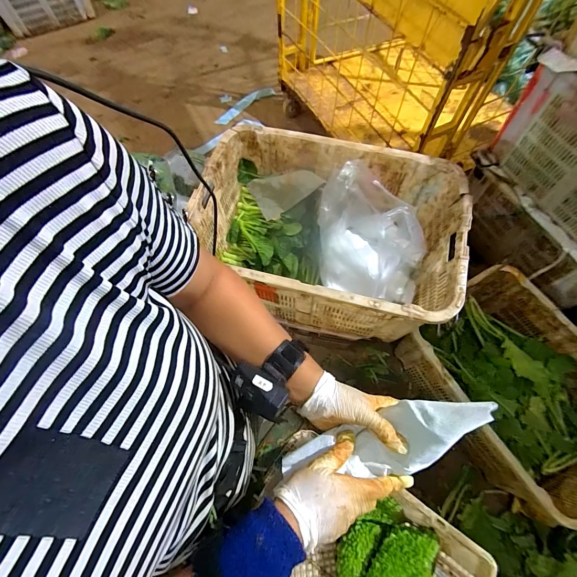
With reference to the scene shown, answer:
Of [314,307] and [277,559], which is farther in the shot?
[314,307]

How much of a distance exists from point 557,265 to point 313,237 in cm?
81.7

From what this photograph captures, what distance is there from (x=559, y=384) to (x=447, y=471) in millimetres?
485

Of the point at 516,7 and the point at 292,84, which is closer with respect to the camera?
the point at 516,7

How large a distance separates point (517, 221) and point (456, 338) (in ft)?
1.549

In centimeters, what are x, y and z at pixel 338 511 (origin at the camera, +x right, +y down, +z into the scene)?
(5.2, 23.2, 32.0)

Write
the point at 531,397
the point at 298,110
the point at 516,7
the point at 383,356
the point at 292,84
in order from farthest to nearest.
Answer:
the point at 298,110, the point at 292,84, the point at 383,356, the point at 531,397, the point at 516,7

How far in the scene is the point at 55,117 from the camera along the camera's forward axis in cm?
16.7

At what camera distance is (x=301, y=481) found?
0.329m

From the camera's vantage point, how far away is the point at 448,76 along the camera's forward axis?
0.845 meters

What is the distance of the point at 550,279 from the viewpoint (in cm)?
104.8

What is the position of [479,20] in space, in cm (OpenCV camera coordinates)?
(45.0, -63.3, 72.6)

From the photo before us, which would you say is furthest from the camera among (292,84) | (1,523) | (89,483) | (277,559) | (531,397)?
(292,84)

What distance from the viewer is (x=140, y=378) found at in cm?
21.0

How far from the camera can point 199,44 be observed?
7.289 ft

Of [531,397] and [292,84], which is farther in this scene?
[292,84]

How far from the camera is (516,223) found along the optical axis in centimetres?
110.9

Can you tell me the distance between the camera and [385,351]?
4.357 feet

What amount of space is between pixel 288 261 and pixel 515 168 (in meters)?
0.848

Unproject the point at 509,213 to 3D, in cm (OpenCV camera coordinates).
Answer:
(80.4, -27.2, 111.8)

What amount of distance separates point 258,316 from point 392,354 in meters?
1.064

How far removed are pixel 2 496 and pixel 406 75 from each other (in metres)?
2.222

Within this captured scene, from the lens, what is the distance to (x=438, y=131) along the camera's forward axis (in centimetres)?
104.8
